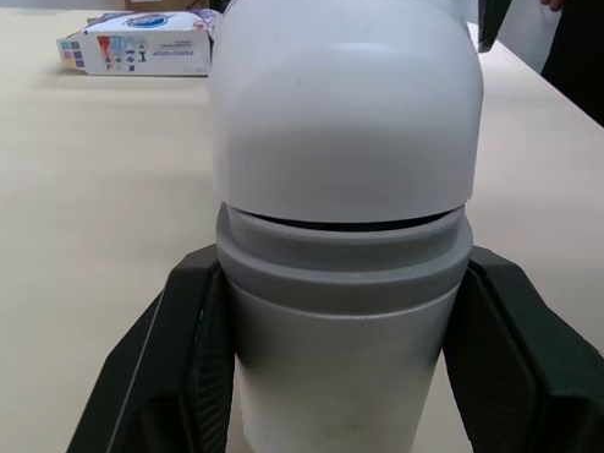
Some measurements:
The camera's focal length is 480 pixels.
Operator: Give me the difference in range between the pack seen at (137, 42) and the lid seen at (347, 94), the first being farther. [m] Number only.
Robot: 0.320
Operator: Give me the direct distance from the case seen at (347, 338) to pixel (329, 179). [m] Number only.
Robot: 0.024
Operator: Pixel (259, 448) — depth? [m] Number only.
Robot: 0.098
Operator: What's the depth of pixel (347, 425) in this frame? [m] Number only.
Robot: 0.085
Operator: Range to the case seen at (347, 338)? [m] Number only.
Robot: 0.071
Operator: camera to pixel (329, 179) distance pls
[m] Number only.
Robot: 0.063
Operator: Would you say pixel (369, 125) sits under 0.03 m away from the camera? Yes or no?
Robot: no
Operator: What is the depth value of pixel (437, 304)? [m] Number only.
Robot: 0.073
